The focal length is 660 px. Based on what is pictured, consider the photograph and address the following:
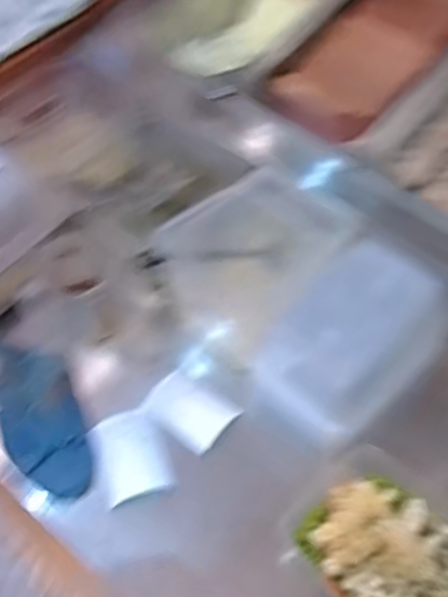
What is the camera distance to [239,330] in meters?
0.62

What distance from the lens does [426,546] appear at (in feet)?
1.66

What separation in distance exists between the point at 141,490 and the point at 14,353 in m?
0.20

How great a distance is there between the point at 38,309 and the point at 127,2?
39.6cm

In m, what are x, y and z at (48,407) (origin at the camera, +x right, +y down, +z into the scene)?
(-0.165, 0.102, 0.618)

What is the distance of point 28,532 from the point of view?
132.4cm

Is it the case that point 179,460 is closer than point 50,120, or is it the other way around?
point 179,460

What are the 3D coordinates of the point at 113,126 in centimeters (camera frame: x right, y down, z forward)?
(-11.8, -18.3, 71.1)

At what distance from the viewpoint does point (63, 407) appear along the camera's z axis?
2.041 feet

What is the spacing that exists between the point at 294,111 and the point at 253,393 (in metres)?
0.30

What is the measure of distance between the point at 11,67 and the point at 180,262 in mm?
342

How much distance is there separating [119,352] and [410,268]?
30.3 centimetres

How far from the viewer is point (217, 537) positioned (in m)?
0.57

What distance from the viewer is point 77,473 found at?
0.60 meters

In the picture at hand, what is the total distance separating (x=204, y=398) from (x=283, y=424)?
0.08 m

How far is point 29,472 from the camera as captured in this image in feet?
1.94

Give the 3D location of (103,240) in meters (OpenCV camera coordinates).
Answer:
(-0.121, -0.058, 0.662)

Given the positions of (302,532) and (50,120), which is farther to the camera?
(50,120)

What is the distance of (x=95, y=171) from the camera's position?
0.69 meters

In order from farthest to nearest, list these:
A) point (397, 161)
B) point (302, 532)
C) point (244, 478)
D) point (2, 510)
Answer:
1. point (2, 510)
2. point (397, 161)
3. point (244, 478)
4. point (302, 532)

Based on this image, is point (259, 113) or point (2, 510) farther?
point (2, 510)

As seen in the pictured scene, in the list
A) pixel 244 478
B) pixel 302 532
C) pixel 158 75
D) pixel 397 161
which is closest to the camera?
pixel 302 532

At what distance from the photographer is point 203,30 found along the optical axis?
86.8 cm
